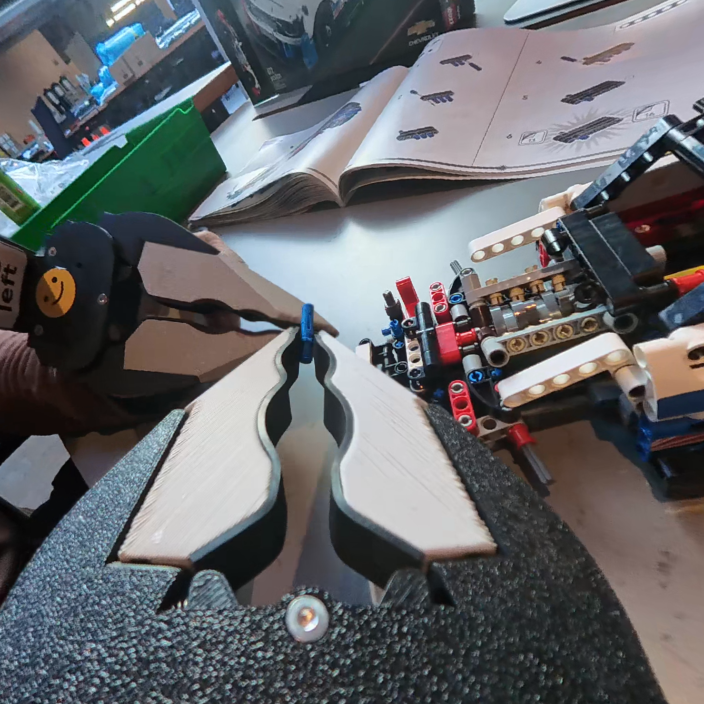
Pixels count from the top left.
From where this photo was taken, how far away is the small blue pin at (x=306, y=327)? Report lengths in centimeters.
14.6 centimeters
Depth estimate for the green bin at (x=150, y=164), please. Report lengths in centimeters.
49.3 centimeters
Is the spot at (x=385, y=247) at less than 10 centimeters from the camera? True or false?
False
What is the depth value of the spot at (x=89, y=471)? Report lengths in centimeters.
26.8 centimeters
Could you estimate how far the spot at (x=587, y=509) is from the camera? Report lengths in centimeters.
14.3 centimeters
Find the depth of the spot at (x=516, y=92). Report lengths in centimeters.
33.7 centimeters
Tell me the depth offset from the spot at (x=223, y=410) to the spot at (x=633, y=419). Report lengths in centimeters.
5.4 centimeters
